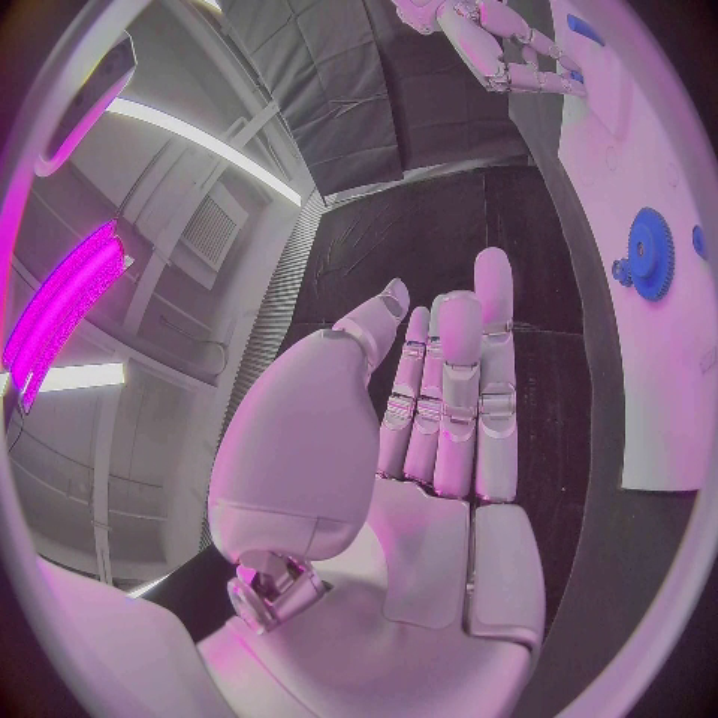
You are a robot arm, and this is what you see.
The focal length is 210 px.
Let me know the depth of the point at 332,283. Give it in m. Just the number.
1.059
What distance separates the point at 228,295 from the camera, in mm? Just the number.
1591
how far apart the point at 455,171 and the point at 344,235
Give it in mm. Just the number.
731
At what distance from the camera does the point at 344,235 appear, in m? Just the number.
1.151
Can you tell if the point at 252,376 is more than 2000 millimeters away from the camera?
no
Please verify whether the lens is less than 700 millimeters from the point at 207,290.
no
